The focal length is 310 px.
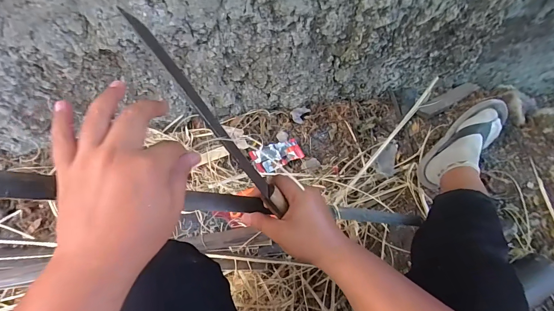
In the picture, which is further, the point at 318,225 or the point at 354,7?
the point at 354,7

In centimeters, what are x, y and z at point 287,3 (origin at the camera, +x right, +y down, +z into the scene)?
(2.0, -29.5, 59.5)

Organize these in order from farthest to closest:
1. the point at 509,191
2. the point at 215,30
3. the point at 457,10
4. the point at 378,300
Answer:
the point at 509,191 → the point at 457,10 → the point at 215,30 → the point at 378,300

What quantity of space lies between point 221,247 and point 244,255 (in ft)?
0.175

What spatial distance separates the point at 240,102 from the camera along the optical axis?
0.829 meters

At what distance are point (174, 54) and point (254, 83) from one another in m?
0.208

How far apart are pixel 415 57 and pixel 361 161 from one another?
31.4cm

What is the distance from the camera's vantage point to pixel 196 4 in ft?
1.821

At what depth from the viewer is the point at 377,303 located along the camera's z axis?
333mm

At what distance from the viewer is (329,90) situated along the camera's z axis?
2.795 feet

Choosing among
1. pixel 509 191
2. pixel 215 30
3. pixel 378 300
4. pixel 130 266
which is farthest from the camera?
pixel 509 191

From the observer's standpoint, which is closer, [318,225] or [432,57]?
[318,225]

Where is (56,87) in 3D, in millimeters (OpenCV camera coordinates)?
(-459, -141, 638)

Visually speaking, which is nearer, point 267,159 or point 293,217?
point 293,217

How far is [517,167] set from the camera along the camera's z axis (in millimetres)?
867

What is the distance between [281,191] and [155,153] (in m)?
0.178

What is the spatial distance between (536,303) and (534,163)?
368 mm

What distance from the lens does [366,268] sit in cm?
34.9

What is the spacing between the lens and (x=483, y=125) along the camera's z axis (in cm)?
76.0

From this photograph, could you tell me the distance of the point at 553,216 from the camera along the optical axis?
2.688ft

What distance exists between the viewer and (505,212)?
814mm

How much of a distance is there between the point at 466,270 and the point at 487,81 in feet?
2.504

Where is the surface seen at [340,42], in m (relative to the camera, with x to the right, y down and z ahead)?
(0.145, -0.262, 0.708)
